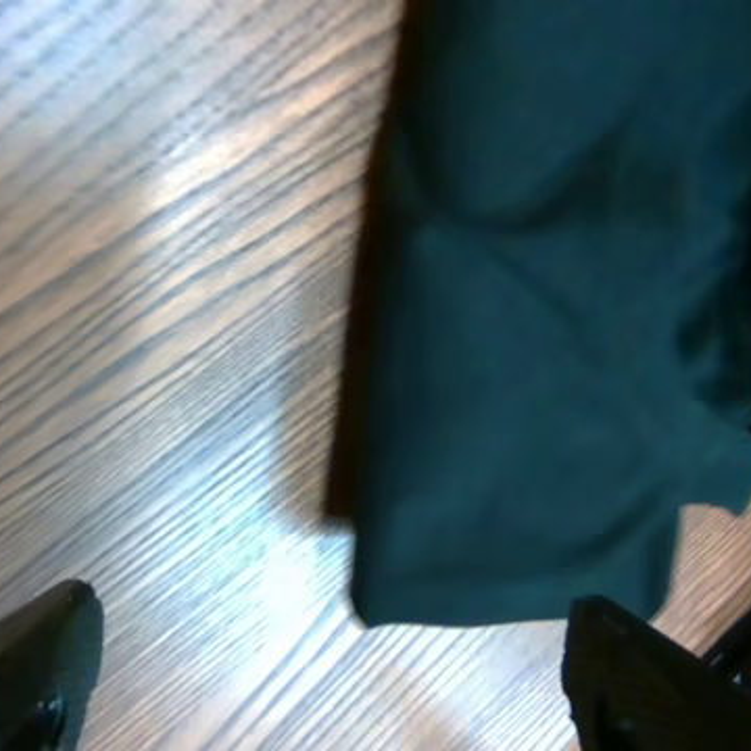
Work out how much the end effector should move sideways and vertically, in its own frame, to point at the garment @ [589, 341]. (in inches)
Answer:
It's 3.9 in to the right and 1.3 in down in the gripper's frame.
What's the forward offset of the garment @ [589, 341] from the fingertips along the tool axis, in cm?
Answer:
About 17.8 cm, forward only.
